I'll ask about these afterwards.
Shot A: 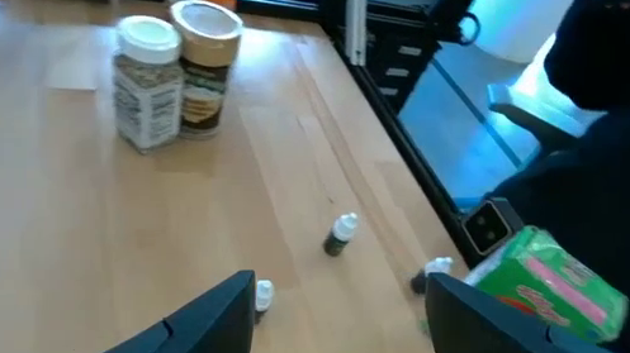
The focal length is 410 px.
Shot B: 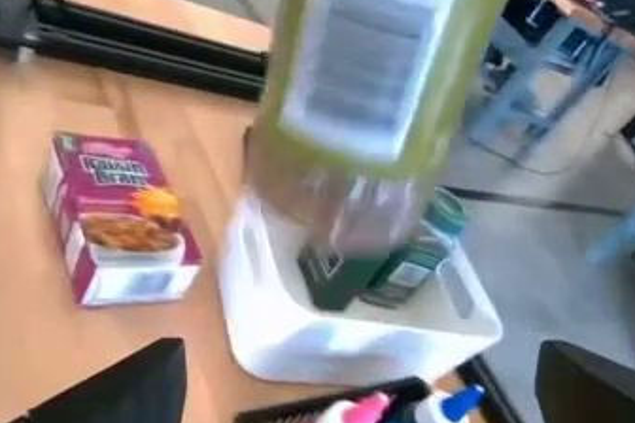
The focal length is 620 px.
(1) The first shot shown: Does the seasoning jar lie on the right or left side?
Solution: left
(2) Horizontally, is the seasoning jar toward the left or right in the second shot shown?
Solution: right
